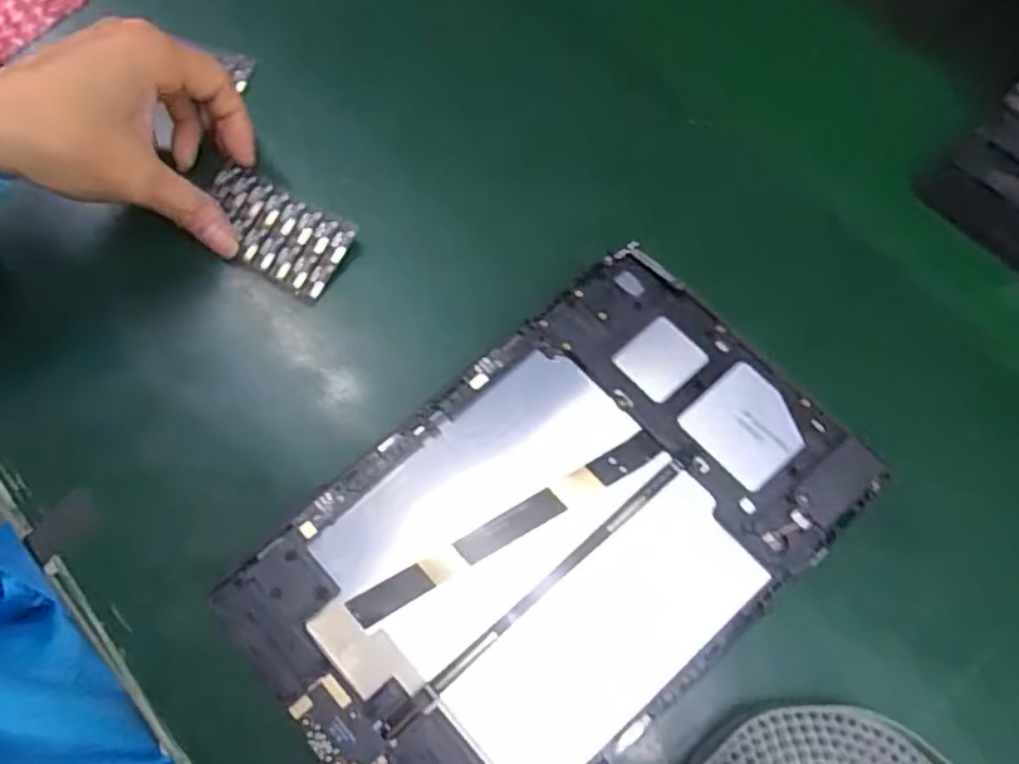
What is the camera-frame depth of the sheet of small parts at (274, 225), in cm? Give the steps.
Edges: (210, 183), (346, 263)
Real size parallel to the image plane ~ 7.8 cm
Apparent size = sqrt((346 - 210)**2 + (263 - 183)**2) = 158 px
Focal length ~ 720 px
Depth = focal length * real size / apparent size = 720 * 7.8 / 158 = 35.5 cm
